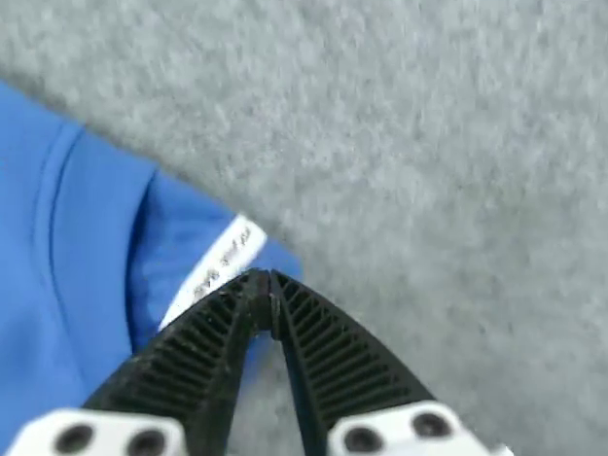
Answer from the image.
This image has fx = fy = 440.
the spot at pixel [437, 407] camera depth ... 8.0 cm
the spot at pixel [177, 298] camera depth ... 14.5 cm
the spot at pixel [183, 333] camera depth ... 10.3 cm
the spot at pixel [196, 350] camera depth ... 9.7 cm
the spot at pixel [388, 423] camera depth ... 7.6 cm
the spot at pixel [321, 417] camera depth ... 8.3 cm
